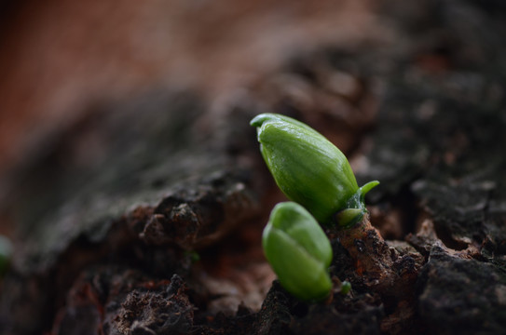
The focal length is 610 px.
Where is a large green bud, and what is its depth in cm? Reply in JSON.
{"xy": [310, 169], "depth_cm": 5.7}
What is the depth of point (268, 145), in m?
0.059
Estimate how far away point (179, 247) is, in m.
0.067
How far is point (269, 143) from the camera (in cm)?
5.9
